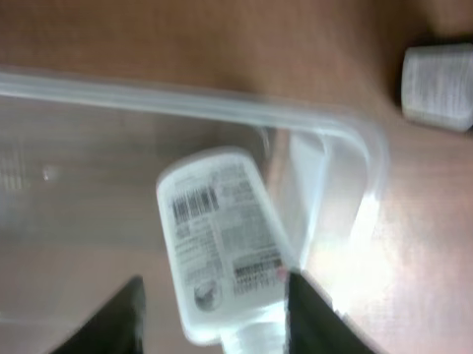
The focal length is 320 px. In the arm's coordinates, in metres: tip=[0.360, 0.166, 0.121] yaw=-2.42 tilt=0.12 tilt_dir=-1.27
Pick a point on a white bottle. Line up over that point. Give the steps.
White bottle: pixel (231, 261)
Going straight down, the gripper lands at: (196, 193)
Gap right in the image ≈ 0.016 m
Gap up in the image ≈ -0.022 m
Image right, in the arm's axes = (cos(yaw), sin(yaw)) = (cos(-2.42), sin(-2.42)) = (-0.751, -0.661)
Image up, in the arm's axes = (-sin(yaw), cos(yaw)) = (0.661, -0.751)
Move = gap right × image right + gap up × image up = 0.016 × (-0.751, -0.661) + (-0.022) × (0.661, -0.751) = (-0.027, 0.006) m
Target = tip + move = (0.360, 0.166) + (-0.027, 0.006) = (0.333, 0.172) m
Length of the move = √((-0.027)² + 0.006²) = 0.028 m
Lined up to begin with (within 0.02 m)? 0.028 ≥ 0.02, so no
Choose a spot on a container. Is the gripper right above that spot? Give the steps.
Container: pixel (32, 155)
Going straight down, the gripper lands at: (196, 193)
Gap right in the image ≈ -0.106 m
Gap up in the image ≈ 0.010 m
Image right, in the arm's axes = (cos(yaw), sin(yaw)) = (cos(-2.42), sin(-2.42)) = (-0.751, -0.661)
Image up, in the arm's axes = (-sin(yaw), cos(yaw)) = (0.661, -0.751)
Move = gap right × image right + gap up × image up = -0.106 × (-0.751, -0.661) + 0.010 × (0.661, -0.751) = (0.086, 0.063) m
Target = tip + move = (0.360, 0.166) + (0.086, 0.063) = (0.446, 0.229) m
Length of the move = √(0.086² + 0.063²) = 0.107 m
Lined up (within 0.02 m)? 0.107 ≥ 0.02, so no
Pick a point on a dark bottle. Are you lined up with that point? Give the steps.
Dark bottle: pixel (458, 88)
Going straight down, the gripper lands at: (196, 193)
Gap right in the image ≈ 0.127 m
Gap up in the image ≈ 0.056 m
Image right, in the arm's axes = (cos(yaw), sin(yaw)) = (cos(-2.42), sin(-2.42)) = (-0.751, -0.661)
Image up, in the arm's axes = (-sin(yaw), cos(yaw)) = (0.661, -0.751)
Move = gap right × image right + gap up × image up = 0.127 × (-0.751, -0.661) + 0.056 × (0.661, -0.751) = (-0.058, -0.126) m
Target = tip + move = (0.360, 0.166) + (-0.058, -0.126) = (0.302, 0.040) m
Length of the move = √((-0.058)² + (-0.126)²) = 0.139 m
Lined up (within 0.02 m)? 0.139 ≥ 0.02, so no
